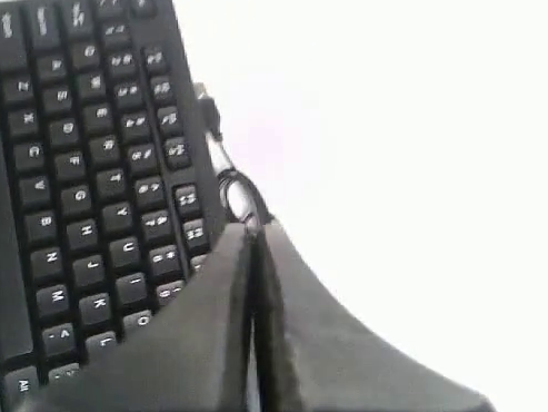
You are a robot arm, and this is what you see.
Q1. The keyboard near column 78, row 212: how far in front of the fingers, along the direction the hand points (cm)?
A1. About 16.1 centimetres, forward only.

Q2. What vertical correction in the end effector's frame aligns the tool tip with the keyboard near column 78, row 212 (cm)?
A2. Move 6.5 centimetres down.

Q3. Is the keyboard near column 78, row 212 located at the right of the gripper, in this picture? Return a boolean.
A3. false

